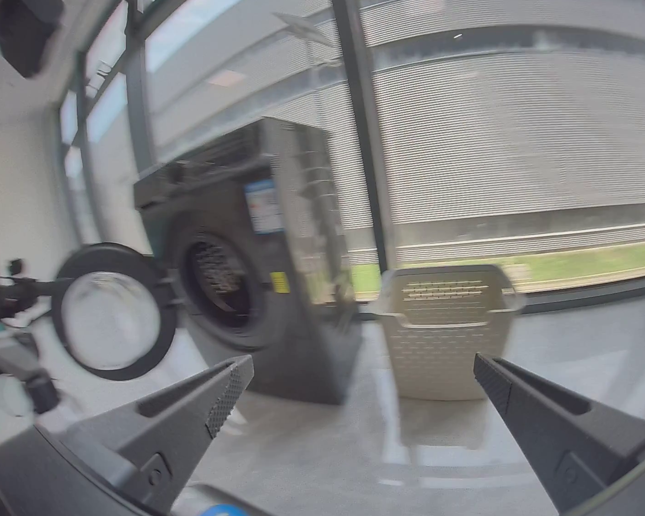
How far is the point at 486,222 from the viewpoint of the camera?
2.587 ft

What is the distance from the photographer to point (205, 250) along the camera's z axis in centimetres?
68.0

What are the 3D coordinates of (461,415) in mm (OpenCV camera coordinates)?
(386, 474, 554)

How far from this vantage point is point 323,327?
0.621m

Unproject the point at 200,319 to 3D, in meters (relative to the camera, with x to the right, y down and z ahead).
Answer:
(-0.417, 0.210, 0.773)

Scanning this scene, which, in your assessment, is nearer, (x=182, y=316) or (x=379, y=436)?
(x=379, y=436)

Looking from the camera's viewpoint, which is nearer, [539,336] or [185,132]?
[539,336]

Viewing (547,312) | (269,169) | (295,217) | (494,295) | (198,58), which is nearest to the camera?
(269,169)

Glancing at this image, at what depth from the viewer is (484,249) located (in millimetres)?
829

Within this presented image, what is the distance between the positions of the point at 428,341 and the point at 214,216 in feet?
1.996

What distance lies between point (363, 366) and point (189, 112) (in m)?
1.593

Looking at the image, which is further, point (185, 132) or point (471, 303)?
point (185, 132)

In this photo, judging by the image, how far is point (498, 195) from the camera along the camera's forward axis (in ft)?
2.377

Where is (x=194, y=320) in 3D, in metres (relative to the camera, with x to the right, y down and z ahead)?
(-0.447, 0.220, 0.788)

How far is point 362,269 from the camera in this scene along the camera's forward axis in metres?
1.077

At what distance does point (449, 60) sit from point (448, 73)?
54 mm

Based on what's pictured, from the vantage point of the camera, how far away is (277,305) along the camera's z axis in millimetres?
599

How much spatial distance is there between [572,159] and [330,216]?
94.2 cm

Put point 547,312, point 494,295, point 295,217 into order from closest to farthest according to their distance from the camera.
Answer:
point 295,217
point 494,295
point 547,312

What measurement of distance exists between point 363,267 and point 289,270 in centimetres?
59.3

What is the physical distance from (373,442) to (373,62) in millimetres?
1262

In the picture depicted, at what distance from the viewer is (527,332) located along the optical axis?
709mm

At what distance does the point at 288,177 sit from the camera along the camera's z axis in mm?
502
